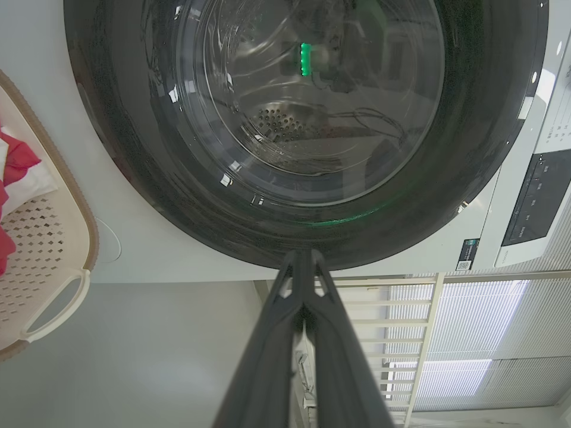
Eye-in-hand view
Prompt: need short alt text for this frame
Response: Robot gripper facing a washing machine door beside a laundry basket.

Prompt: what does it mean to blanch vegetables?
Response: Boil briefly, then chill in ice water

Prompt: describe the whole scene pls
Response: The view is rotated, with a white front-loader's round glass door filling the upper part and its control panel at the right edge. A beige perforated basket holding red and white fabric sits at the left. Dark gripper fingers reach up from the bottom edge, with a pale rack and ribbed translucent panels at the lower right.

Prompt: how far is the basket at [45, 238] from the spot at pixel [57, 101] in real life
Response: 0.192 metres.

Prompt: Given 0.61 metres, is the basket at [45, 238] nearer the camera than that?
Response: Yes.

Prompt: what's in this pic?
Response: A gripper in front of the round, dark glass door of a white front-loading washing machine, with a laundry basket off to the left.

